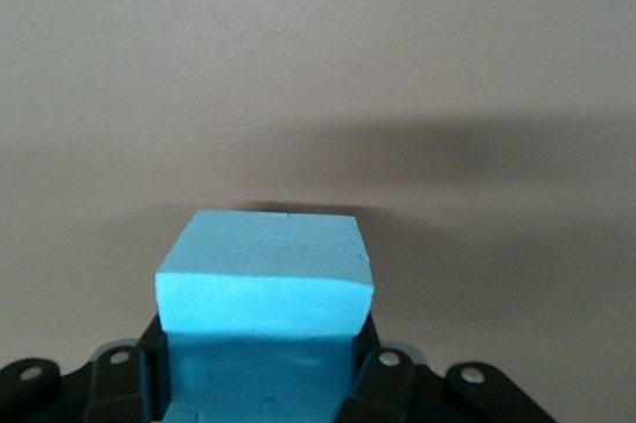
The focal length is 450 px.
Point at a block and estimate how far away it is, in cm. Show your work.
Pixel: (264, 291)
Opposite edges: (161, 321), (364, 321)
Size in pixels = 364 - 161 = 203 px
Physical size: about 5.8 cm
Distance = focal length * physical size / size in pixels = 450 * 5.8 / 203 = 12.9 cm
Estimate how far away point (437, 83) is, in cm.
20.5
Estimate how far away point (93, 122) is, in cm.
22.7
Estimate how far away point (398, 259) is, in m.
0.22
